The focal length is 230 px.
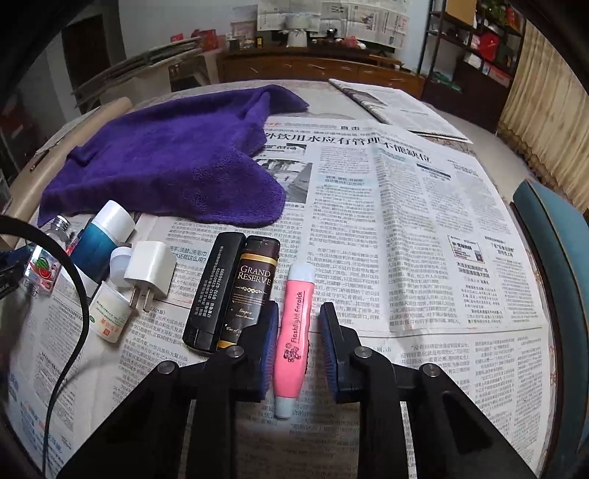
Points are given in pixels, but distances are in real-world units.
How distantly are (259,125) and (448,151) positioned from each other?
0.845 feet

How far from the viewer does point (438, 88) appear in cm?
137.2

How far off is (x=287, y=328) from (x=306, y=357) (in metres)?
0.02

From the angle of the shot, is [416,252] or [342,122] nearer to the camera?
[416,252]

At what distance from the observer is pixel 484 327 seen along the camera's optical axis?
0.11 m

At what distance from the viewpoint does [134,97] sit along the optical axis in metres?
0.91

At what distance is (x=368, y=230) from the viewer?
16.2 cm

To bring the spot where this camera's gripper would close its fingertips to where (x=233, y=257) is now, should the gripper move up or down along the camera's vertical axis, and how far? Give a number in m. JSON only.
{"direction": "up", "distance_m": 0.033}

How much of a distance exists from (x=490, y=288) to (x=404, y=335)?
95 mm

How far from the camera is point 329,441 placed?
86 millimetres

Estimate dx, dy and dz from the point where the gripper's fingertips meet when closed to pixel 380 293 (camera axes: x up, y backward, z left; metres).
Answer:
(0.011, -0.005, -0.050)

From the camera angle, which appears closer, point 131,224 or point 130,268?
point 130,268

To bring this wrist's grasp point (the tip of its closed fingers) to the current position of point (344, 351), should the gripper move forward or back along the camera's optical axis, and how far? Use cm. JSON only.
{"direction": "back", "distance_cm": 4.7}

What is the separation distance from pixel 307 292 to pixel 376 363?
0.06m

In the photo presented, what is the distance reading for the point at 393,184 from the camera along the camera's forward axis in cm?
18.8

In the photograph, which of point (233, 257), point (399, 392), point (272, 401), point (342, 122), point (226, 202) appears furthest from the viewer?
point (342, 122)

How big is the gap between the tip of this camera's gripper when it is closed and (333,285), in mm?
27

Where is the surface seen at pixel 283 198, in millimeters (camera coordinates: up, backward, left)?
(41, -169, 11)

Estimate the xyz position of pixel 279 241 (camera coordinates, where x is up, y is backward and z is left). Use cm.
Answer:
(0.7, -15.6, 1.3)

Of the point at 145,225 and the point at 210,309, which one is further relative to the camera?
the point at 145,225

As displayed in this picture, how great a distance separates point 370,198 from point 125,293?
0.21 meters

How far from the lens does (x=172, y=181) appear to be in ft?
0.48

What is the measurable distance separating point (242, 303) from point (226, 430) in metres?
0.08

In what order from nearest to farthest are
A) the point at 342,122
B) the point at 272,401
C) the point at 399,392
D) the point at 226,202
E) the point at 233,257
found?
the point at 399,392 → the point at 272,401 → the point at 233,257 → the point at 226,202 → the point at 342,122

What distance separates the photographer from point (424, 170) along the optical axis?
210 mm

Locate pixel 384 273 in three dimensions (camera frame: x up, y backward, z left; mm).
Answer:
(-14, -141, -57)

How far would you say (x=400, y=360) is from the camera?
10.9 centimetres
